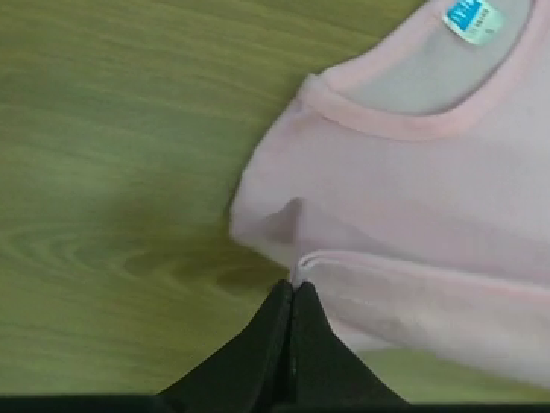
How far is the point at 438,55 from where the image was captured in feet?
1.022

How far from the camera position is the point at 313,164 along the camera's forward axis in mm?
298

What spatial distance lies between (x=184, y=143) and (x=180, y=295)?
7.4 cm

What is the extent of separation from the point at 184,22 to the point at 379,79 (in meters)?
0.101

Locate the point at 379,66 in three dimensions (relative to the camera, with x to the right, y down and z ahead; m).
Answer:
(0.054, -0.073, 0.308)

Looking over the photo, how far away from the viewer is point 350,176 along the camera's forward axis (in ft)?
0.984

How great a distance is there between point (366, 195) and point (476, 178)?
62 mm

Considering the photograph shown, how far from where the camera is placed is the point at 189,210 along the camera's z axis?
0.963 feet

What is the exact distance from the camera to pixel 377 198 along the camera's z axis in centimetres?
30.0

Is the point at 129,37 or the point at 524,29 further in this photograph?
the point at 524,29

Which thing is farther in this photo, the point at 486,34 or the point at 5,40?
the point at 486,34

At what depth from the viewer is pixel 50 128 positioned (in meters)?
0.281

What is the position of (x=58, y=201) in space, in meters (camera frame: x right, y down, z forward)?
(-0.099, -0.002, 0.282)

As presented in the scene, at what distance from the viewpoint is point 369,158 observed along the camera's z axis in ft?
0.993

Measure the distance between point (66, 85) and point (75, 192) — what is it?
0.161 ft

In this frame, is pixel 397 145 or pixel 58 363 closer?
pixel 58 363

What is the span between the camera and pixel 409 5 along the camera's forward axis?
12.41 inches

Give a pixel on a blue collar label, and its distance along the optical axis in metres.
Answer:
(470, 17), 0.316 metres
